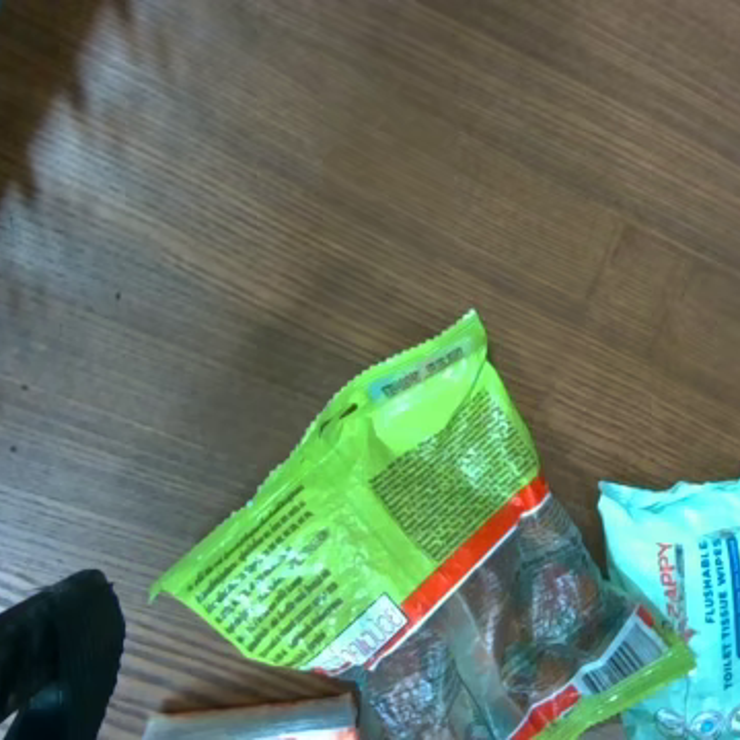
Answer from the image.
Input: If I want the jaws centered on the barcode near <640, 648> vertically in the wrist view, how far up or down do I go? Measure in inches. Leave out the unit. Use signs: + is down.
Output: +5.3
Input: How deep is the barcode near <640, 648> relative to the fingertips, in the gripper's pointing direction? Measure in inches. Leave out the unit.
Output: 4.4
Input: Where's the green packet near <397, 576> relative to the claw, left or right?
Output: left
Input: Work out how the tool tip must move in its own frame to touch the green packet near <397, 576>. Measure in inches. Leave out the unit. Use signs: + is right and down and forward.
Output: (-0.8, +3.5, +4.0)
